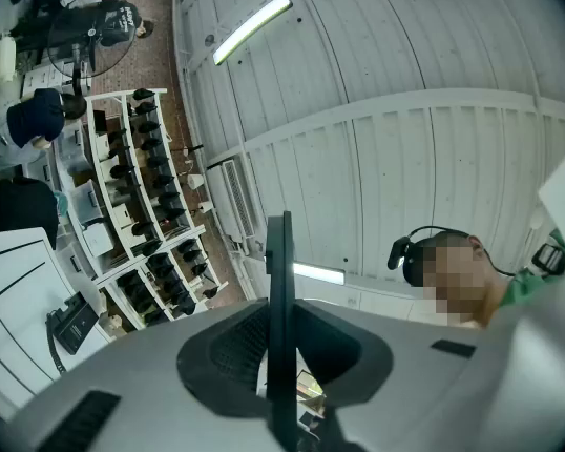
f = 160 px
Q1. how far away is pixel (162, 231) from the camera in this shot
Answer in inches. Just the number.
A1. 88.7

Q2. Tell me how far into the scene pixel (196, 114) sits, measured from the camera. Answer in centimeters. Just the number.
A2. 258.3

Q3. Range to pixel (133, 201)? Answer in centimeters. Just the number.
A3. 184.4

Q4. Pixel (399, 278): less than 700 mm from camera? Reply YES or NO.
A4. NO

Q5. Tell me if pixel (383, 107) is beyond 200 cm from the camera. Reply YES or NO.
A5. NO

